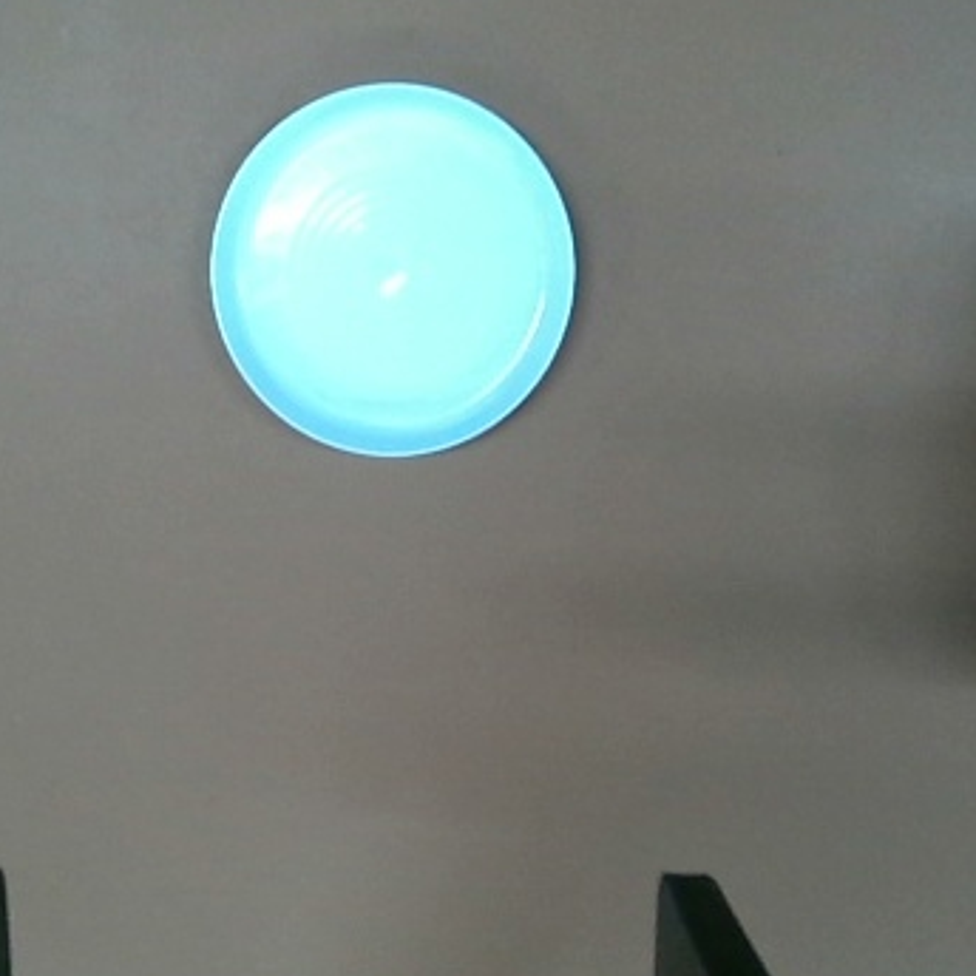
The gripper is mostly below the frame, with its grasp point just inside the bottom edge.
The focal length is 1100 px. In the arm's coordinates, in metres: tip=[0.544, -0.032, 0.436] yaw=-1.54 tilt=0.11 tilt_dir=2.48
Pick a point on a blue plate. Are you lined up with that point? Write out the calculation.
Blue plate: pixel (395, 239)
Going straight down, the gripper lands at: (439, 493)
Error right in the picture ≈ -0.021 m
Error up in the picture ≈ 0.133 m
Picture right, in the arm's axes = (cos(yaw), sin(yaw)) = (cos(-1.54), sin(-1.54)) = (0.031, -1.000)
Picture up, in the arm's axes = (-sin(yaw), cos(yaw)) = (1.000, 0.031)
Move = error right × picture right + error up × picture up = -0.021 × (0.031, -1.000) + 0.133 × (1.000, 0.031) = (0.132, 0.025) m
Target = tip + move = (0.544, -0.032) + (0.132, 0.025) = (0.676, -0.007) m
Distance to move = √(0.132² + 0.025²) = 0.134 m
Lined up (within 0.02 m)? 0.134 ≥ 0.02, so no
